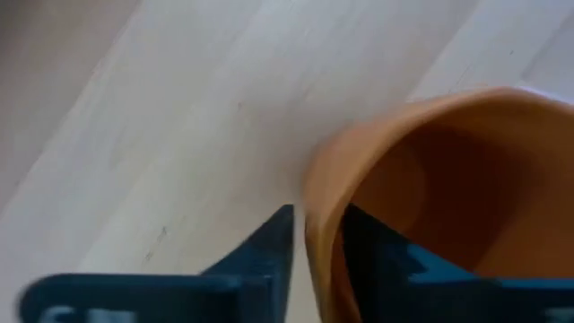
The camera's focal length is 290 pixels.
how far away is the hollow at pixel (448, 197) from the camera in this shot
156 millimetres.
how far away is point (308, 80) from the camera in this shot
159 millimetres.
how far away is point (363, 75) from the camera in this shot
161 millimetres.
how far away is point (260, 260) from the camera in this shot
64 millimetres.
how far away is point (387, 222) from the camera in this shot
168 millimetres.
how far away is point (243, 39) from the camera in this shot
154 millimetres.
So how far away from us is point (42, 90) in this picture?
Maybe 150 millimetres.
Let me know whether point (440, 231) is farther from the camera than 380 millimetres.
no
